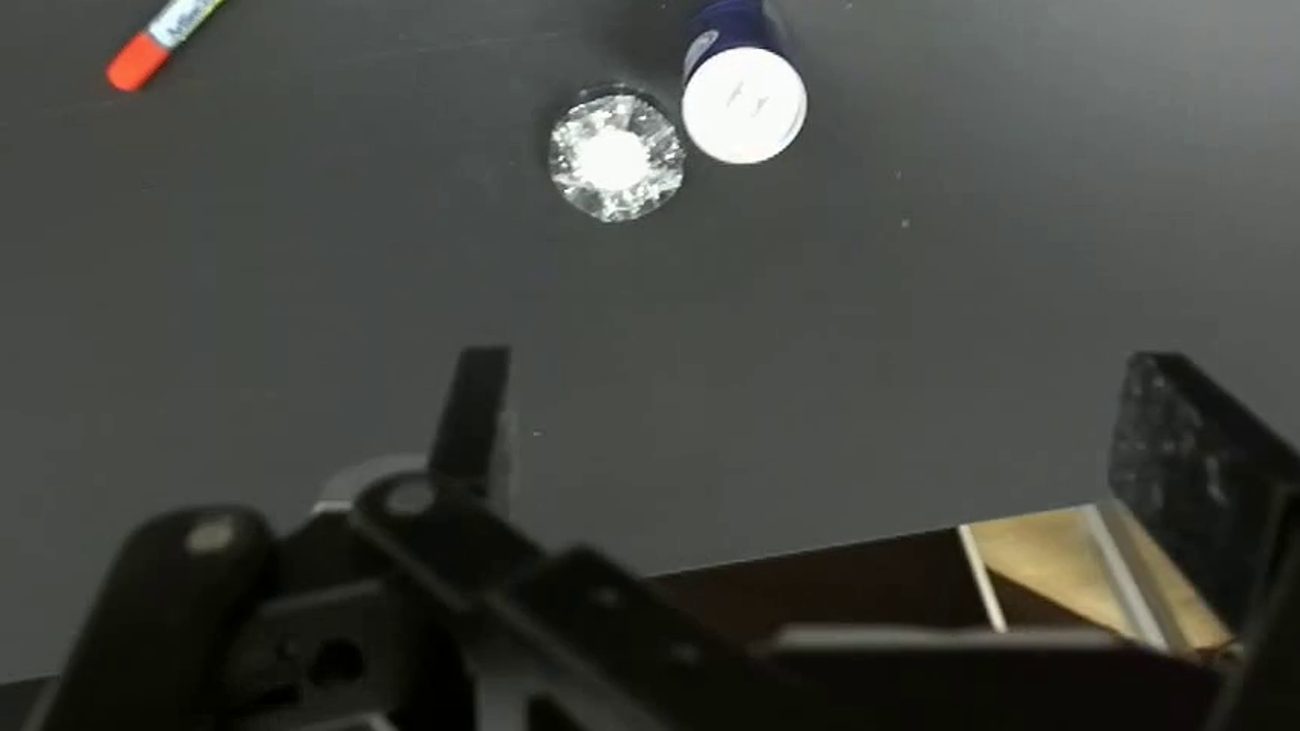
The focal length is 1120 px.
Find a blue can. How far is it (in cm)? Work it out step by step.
Position in the image: (747, 103)
Opposite edges: (684, 79), (802, 79)
Size in pixels = 802 - 684 = 118 px
Actual size: about 5.0 cm
Depth = focal length * actual size / size in pixels = 1120 * 5.0 / 118 = 47.5 cm
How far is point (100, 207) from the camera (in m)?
0.646
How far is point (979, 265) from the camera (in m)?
0.628
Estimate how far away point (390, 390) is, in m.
0.692
